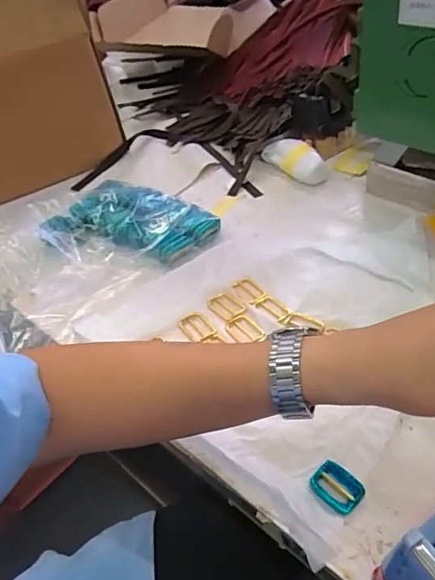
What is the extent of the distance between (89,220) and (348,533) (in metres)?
0.549

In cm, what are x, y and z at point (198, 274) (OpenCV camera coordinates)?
(-2.0, -1.5, 57.3)

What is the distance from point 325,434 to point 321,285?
21.0cm

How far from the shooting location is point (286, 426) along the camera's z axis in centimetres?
43.0

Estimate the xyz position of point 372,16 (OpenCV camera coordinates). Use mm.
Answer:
(138, -237, 434)

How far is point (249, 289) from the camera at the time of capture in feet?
1.945

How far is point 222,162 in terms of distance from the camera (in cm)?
85.3

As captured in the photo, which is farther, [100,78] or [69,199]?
[100,78]

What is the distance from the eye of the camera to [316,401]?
29.7 cm

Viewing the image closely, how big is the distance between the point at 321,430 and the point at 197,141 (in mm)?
653

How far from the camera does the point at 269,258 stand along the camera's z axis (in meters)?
0.621

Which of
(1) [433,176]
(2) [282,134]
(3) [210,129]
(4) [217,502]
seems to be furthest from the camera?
(3) [210,129]

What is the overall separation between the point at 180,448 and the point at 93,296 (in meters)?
0.256

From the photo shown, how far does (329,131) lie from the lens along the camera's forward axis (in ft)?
2.566

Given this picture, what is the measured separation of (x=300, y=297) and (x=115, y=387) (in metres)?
0.292

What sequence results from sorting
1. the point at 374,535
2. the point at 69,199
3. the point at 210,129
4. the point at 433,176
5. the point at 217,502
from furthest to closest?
the point at 210,129, the point at 69,199, the point at 433,176, the point at 217,502, the point at 374,535

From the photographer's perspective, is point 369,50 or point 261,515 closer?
point 261,515

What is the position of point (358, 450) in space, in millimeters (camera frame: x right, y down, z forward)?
(130, 149, 407)

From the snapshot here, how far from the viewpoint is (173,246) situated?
0.653m

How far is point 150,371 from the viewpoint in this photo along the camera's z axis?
346mm

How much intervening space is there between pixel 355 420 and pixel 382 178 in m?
0.404

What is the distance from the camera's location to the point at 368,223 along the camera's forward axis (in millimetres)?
664

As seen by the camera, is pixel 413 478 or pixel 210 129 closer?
pixel 413 478
